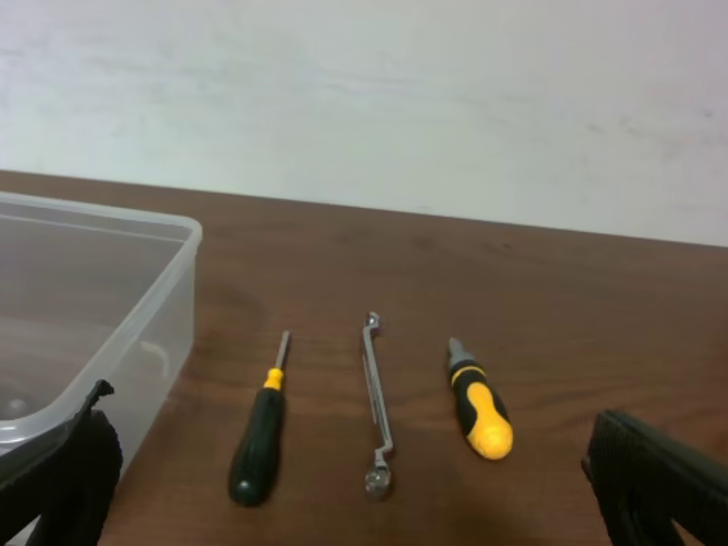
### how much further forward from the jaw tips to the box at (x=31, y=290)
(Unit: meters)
0.247 m.

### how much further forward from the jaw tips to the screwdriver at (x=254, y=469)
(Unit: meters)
0.127 m.

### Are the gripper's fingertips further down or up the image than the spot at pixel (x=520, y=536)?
Up.

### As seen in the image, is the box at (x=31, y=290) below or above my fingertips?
Above.

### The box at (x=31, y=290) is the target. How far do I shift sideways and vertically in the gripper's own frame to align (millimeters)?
Left 235 mm, down 91 mm.

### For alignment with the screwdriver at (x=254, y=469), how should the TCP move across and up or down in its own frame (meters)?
Left 0.053 m, down 0.139 m.

